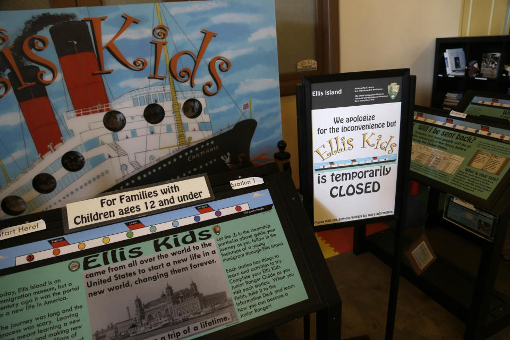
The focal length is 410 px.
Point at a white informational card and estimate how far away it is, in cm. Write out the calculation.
Position in the image: (355, 149)
Edge pixels: (347, 221), (361, 79)
Apparent size = √((361 − 347)² + (221 − 79)²) = 143 px
Physical size ≈ 69.0 cm
Distance = focal length × physical size / apparent size = 410 × 69.0 / 143 = 197.8 cm
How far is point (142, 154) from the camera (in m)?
2.130
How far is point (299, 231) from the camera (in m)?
1.782
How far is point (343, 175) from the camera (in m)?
2.011
